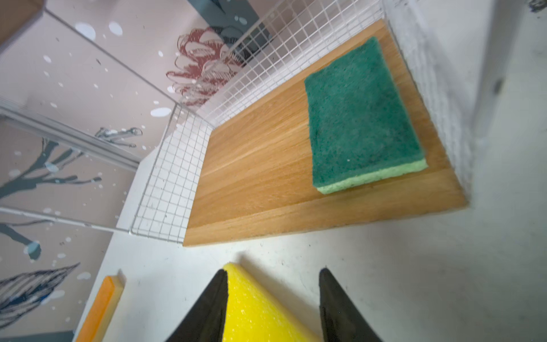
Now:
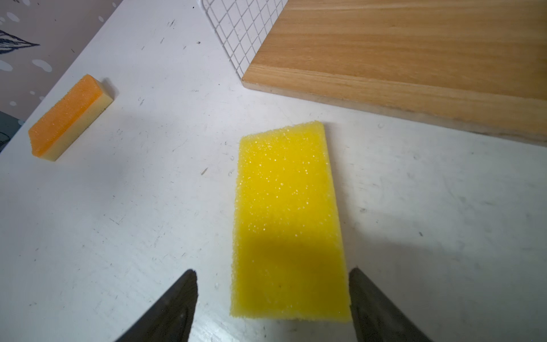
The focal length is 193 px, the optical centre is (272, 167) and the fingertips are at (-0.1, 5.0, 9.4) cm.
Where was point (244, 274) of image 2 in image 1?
out of view
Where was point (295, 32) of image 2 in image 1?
[205, 194]
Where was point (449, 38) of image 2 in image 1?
[274, 167]
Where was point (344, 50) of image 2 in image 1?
[229, 198]
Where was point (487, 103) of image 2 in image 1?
[295, 213]
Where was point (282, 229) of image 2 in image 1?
out of view
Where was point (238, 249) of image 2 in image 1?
out of view
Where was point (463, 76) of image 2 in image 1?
[282, 195]
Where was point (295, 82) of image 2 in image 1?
[208, 235]
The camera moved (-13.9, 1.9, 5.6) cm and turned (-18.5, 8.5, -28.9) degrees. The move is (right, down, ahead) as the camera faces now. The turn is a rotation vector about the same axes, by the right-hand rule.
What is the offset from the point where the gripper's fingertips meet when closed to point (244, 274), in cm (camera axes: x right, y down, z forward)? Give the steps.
Match in image 1: out of view, so can't triangulate
Estimated depth ~ 11.0 cm
Right of the camera ~ -1.6 cm
Down from the camera ~ 5.7 cm
From the fingertips = (right, down, depth) - fingertips = (-1.6, 5.7, 11.0) - (-0.1, 5.0, 9.4) = (-1.5, 0.7, 1.6) cm
Between the fingers? maybe
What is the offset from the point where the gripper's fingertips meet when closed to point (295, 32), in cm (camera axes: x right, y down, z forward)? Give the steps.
Match in image 1: (205, 194)
Lens distortion: small
Corrected for the turn = (205, 194) rotated by (18.5, -8.5, 28.9) degrees = (180, 86)
Disparity in x = 180 - 295 = -115 px
Pixels from centre = 180 - 272 = -92 px
Depth = (focal length * move right - pixels from centre * move ahead) / disparity = (193 * (-13.9) - (-92) * 5.6) / (-115) = (-2682.7 - (-515.2)) / (-115) = -2167.5 / (-115) = 18.8 cm
Right of the camera ~ 2.2 cm
Down from the camera ~ -12.4 cm
From the fingertips = (right, down, depth) - fingertips = (2.2, -12.4, 18.8) - (-0.1, 5.0, 9.4) = (2.3, -17.4, 9.4) cm
Between the fingers? no
